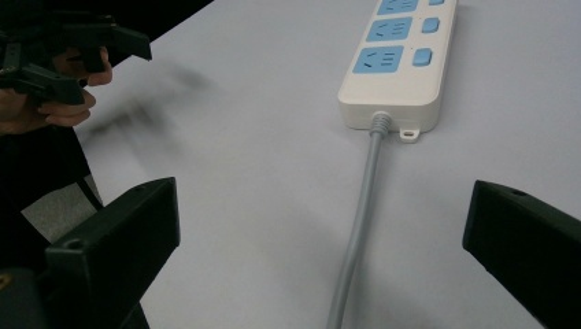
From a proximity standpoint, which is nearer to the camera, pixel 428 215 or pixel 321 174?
pixel 428 215

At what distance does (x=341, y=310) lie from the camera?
159mm

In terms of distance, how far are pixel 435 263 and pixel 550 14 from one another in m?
0.24

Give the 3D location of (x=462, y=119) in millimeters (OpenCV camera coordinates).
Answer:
(122, -31, 209)

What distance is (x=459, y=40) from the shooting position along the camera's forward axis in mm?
262

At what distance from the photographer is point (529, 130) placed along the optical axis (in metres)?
0.19

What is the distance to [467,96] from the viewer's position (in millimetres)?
221

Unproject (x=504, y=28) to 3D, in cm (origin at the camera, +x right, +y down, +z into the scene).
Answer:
(18.3, -11.6, 25.1)

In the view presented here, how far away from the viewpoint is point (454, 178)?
18.4 cm

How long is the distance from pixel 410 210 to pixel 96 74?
34.3 centimetres

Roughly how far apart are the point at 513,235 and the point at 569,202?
12.0 centimetres

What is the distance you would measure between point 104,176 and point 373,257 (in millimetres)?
292

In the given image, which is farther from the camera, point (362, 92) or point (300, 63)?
point (300, 63)

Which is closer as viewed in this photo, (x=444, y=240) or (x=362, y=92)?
(x=444, y=240)

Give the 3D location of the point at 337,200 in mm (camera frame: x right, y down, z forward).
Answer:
(33, 25, 204)

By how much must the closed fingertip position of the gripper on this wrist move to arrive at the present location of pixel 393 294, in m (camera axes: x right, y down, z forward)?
(0.046, 0.063, 0.045)

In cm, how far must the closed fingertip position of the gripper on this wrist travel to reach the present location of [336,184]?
10.3

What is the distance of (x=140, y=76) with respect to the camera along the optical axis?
45.0 cm

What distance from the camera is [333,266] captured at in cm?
17.8

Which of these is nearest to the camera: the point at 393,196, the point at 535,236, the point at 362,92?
the point at 535,236

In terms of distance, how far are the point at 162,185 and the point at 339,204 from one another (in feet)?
0.45

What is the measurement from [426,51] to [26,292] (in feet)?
0.81

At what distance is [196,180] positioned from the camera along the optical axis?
266 mm

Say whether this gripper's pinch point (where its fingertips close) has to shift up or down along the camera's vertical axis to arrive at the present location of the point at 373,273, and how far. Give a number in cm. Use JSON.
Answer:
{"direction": "down", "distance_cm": 5.5}

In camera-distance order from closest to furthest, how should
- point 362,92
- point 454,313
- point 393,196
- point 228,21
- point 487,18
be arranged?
point 454,313 < point 393,196 < point 362,92 < point 487,18 < point 228,21

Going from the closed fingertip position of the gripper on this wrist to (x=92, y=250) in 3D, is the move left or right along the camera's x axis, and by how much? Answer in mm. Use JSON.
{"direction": "left", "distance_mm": 48}

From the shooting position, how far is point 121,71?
0.48 metres
